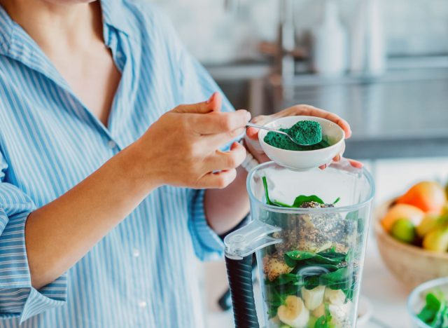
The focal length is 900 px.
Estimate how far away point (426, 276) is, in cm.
150.4
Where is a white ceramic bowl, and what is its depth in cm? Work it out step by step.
Position in the image: (304, 155)
Edge pixels: (261, 146), (344, 143)
Apparent size = √((344 − 261)² + (146 − 143)²) = 83 px
Real size ≈ 10.2 cm
Distance = focal length × real size ÷ apparent size = 900 × 10.2 ÷ 83 = 110.6 cm
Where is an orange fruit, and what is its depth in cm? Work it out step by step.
Position in the image: (425, 197)
Edge pixels: (398, 197), (446, 197)
Apparent size = 446 − 398 = 48 px
Real size ≈ 8.7 cm
Distance = focal length × real size ÷ apparent size = 900 × 8.7 ÷ 48 = 163.1 cm
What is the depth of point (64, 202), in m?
1.157
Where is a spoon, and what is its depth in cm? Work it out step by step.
Position in the image: (276, 132)
Edge pixels: (248, 123), (311, 145)
Apparent size = √((311 − 248)² + (145 − 123)²) = 67 px
Real size ≈ 8.1 cm
Distance = focal length × real size ÷ apparent size = 900 × 8.1 ÷ 67 = 108.8 cm
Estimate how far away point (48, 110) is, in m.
1.301
